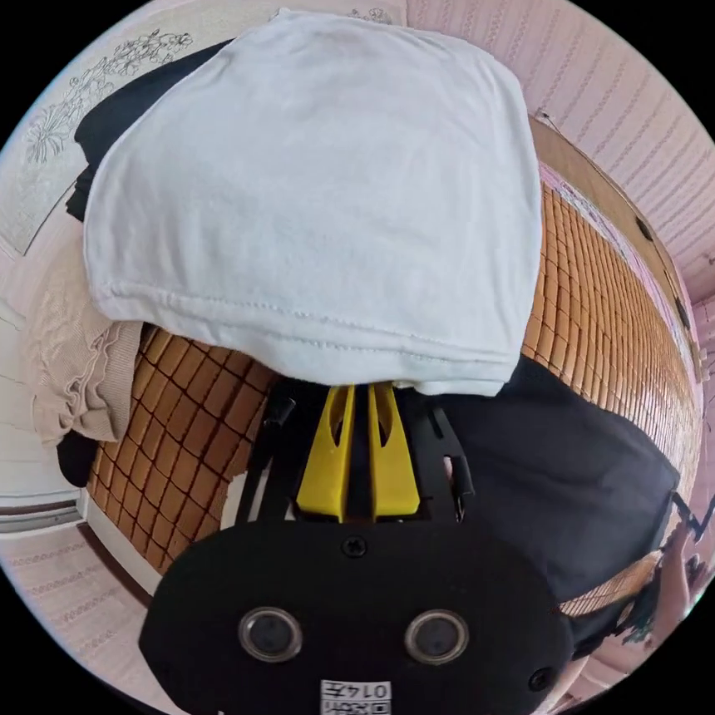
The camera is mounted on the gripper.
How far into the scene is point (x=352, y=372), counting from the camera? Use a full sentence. The z-distance from the camera to point (x=352, y=372) is 6.9 centimetres.
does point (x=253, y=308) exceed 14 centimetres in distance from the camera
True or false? False
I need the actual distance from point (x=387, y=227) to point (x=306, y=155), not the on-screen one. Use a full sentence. Point (x=306, y=155) lies at a distance from point (x=387, y=227) of about 3.1 centimetres.
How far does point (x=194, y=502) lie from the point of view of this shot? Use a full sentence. The distance from the camera to point (x=194, y=502) is 14.6 centimetres.
